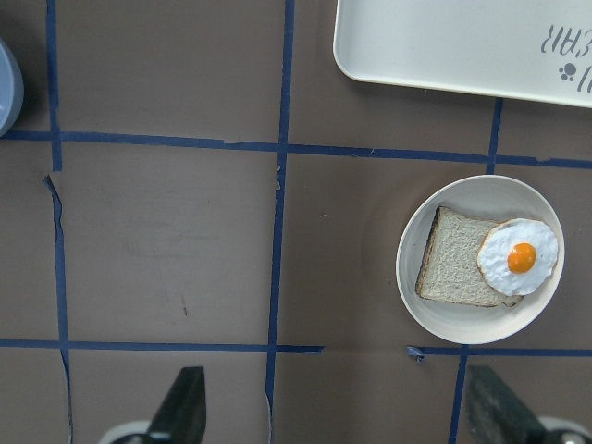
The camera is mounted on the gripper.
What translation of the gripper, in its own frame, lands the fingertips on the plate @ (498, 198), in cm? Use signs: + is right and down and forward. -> (21.4, -4.9, 34.2)
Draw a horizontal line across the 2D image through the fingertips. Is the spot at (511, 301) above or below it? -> above
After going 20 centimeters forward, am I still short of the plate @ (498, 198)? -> yep
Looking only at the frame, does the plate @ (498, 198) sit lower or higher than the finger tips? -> higher
